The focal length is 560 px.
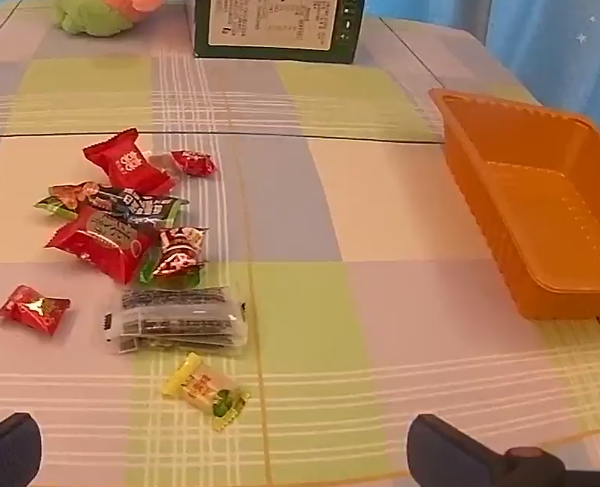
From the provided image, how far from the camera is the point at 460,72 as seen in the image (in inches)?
29.87

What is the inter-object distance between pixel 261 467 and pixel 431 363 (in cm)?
14.0

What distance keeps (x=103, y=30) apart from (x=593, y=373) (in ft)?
2.158

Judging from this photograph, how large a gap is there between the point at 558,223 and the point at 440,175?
128 millimetres

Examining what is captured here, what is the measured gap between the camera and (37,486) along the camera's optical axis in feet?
0.845

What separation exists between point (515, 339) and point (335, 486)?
18.8cm

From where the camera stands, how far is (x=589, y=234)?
52.0 cm

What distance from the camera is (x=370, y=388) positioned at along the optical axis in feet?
1.135

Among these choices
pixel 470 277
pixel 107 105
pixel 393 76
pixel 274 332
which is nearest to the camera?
pixel 274 332

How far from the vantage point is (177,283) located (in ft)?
1.215

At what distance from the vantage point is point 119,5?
63.1cm

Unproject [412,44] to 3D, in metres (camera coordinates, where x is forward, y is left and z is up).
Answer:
(0.806, -0.174, 0.299)

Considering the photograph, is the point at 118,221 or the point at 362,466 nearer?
the point at 362,466

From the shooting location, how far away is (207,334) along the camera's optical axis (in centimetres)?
33.7

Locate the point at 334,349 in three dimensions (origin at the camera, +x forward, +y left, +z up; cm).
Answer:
(36.4, -2.3, -6.8)

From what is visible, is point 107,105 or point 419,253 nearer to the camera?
point 419,253

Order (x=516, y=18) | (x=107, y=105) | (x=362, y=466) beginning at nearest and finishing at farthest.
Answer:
1. (x=362, y=466)
2. (x=107, y=105)
3. (x=516, y=18)

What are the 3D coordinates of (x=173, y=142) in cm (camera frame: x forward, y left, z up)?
(51.1, 11.5, 9.5)

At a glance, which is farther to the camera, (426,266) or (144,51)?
(144,51)

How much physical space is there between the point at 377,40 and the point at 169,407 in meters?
0.650

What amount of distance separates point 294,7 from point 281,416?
498mm

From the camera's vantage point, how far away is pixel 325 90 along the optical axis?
2.078 feet

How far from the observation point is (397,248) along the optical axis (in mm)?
451
